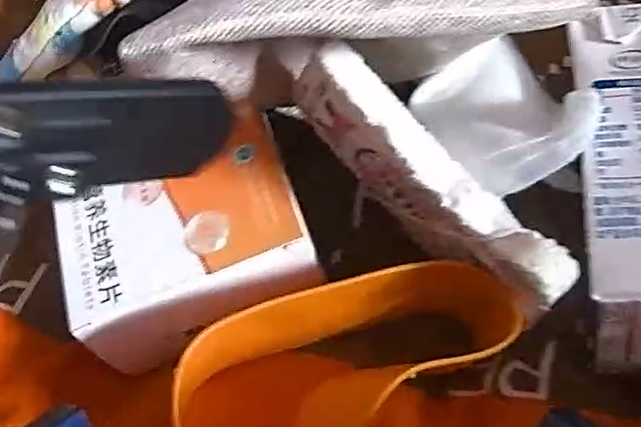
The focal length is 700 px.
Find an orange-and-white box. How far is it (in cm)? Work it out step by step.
Location: (157, 260)
Edge pixels: (65, 304), (294, 195)
Span in pixels = sqrt((294 - 65)^2 + (304 - 195)^2) = 254 px
Actual span: about 7.7 cm
Depth = focal length * actual span / span in pixels = 700 * 7.7 / 254 = 21.2 cm
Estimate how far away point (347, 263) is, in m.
0.227
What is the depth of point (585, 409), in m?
0.186
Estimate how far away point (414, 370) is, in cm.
17.1
